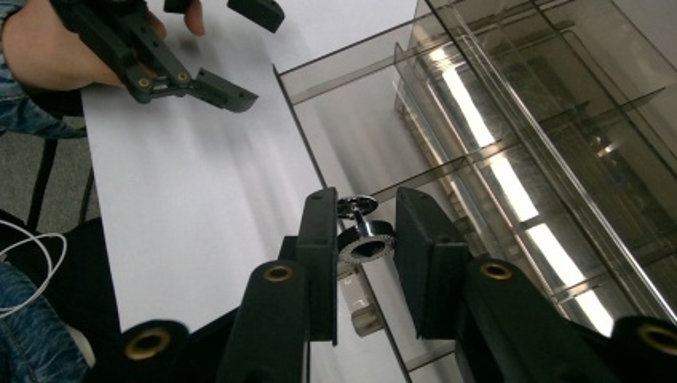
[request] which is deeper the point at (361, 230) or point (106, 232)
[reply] Point (106, 232) is further.
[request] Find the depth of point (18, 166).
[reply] Point (18, 166) sits about 101.5 centimetres away.
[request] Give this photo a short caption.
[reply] Gripper holding a small metal part
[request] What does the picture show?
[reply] Black gripper jaws hold a small shiny metal object near a clear, smoky divided container on a white table, with a person's hand and another black gripper at the upper left.
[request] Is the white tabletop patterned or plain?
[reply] The white tabletop is plain, with no pattern on it.
